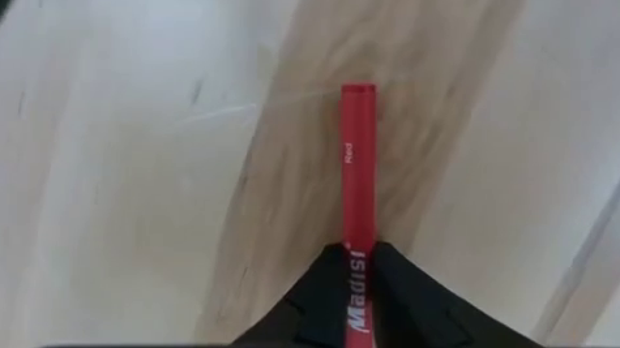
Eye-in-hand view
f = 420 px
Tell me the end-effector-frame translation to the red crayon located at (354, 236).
left: 0.1 in / up: 0.6 in / back: 0.5 in

